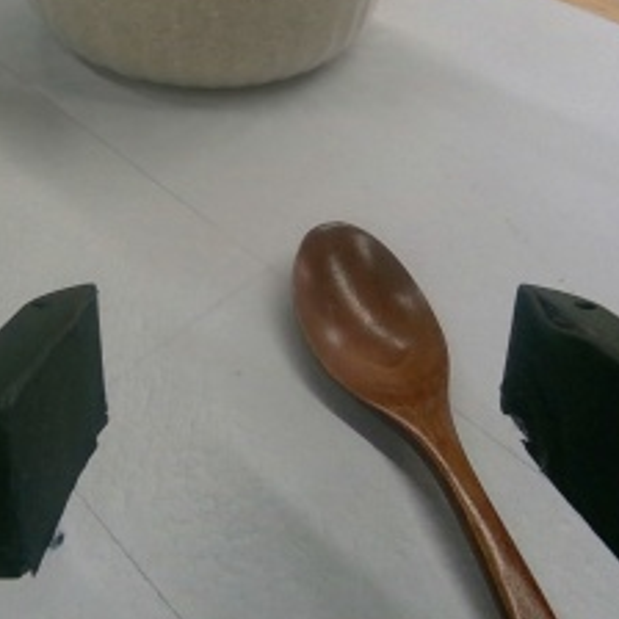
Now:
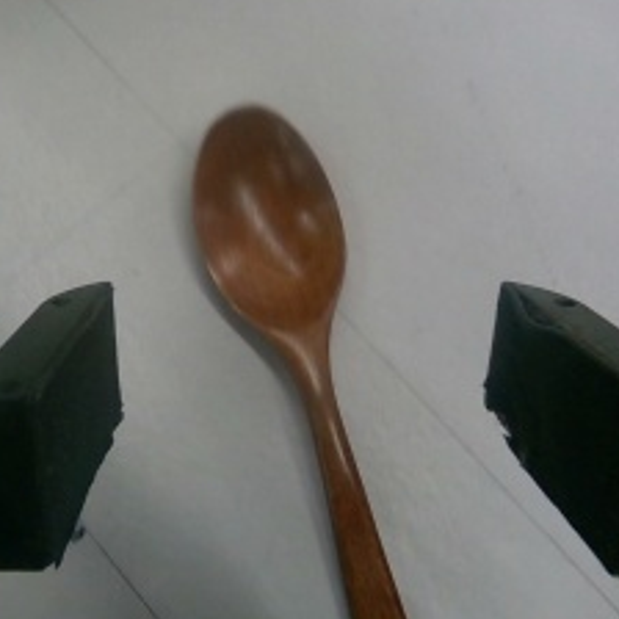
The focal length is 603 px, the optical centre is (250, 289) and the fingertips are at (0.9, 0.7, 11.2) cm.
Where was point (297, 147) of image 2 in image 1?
[382, 248]
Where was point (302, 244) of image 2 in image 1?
[403, 322]
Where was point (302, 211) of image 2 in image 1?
[397, 294]
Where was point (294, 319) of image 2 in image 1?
[407, 394]
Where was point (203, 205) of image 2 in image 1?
[304, 298]
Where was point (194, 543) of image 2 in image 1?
out of view
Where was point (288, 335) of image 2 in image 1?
[404, 411]
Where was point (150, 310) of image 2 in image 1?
[256, 405]
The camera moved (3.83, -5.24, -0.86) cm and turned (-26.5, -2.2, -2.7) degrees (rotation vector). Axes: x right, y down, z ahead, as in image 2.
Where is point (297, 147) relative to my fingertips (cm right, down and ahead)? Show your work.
Match in image 1: (382, 248)
Lens distortion: small
With the camera's turn undone = (382, 248) rotated by (26.5, 2.2, 2.7) degrees = (439, -58)
Shift in y = -58 - 147 = -205 px
Pixels from centre = -58 - 289 = -347 px
Depth = (focal length * move down - pixels from centre * move ahead) / shift = (603 * (-5.24) - (-347) * (-0.86)) / (-205) = (-3159.72 - 298.42) / (-205) = -3458.14 / (-205) = 16.9 cm
Right of the camera = (x - centre x) * depth / focal length = (297 - 250) * 16.9 / 603 = 1.3 cm
Down from the camera = (y - centre y) * depth / focal length = (147 - 289) * 16.9 / 603 = -4.0 cm
From the fingertips = (right, down, depth) - fingertips = (1.3, -4.0, 16.9) - (0.9, 0.7, 11.2) = (0.4, -4.7, 5.7) cm
Between the fingers? no
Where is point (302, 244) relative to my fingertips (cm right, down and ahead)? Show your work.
Match in image 1: (403, 322)
Lens distortion: small
With the camera's turn undone = (403, 322) rotated by (26.5, 2.2, 2.7) degrees = (448, 36)
Shift in y = 36 - 244 = -208 px
Pixels from centre = 36 - 289 = -253 px
Depth = (focal length * move down - pixels from centre * move ahead) / shift = (603 * (-5.24) - (-253) * (-0.86)) / (-208) = (-3159.72 - 217.58) / (-208) = -3377.3 / (-208) = 16.2 cm
Right of the camera = (x - centre x) * depth / focal length = (302 - 250) * 16.2 / 603 = 1.4 cm
Down from the camera = (y - centre y) * depth / focal length = (244 - 289) * 16.2 / 603 = -1.2 cm
From the fingertips = (right, down, depth) - fingertips = (1.4, -1.2, 16.2) - (0.9, 0.7, 11.2) = (0.5, -1.9, 5.0) cm
Between the fingers? no
